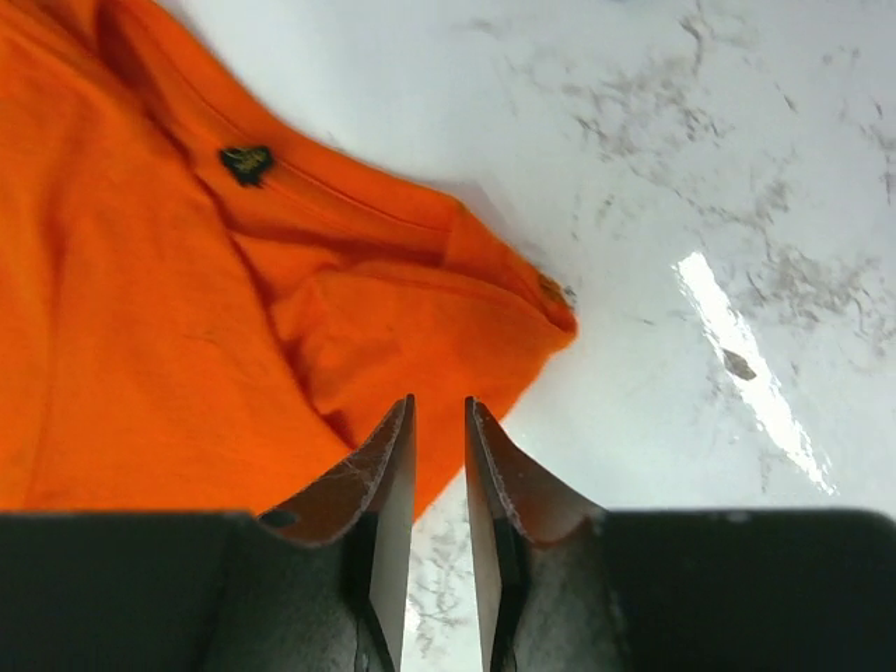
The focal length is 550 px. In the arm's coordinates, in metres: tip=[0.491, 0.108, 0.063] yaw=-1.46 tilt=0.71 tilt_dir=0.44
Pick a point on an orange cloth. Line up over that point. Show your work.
Orange cloth: at (210, 335)
Going straight down, the gripper lands at: (468, 379)
Error right in the picture ~ -0.095 m
Error up in the picture ~ 0.012 m
Picture right, in the arm's axes = (cos(yaw), sin(yaw)) = (cos(-1.46), sin(-1.46)) = (0.111, -0.994)
Picture up, in the arm's axes = (-sin(yaw), cos(yaw)) = (0.994, 0.111)
Move = error right * picture right + error up * picture up = -0.095 * (0.111, -0.994) + 0.012 * (0.994, 0.111) = (0.001, 0.096) m
New position = tip + move = (0.491, 0.108) + (0.001, 0.096) = (0.492, 0.204) m
Length of the move = sqrt(0.001**2 + 0.096**2) = 0.096 m
Lined up already (within 0.02 m)? 0.096 >= 0.02, so no
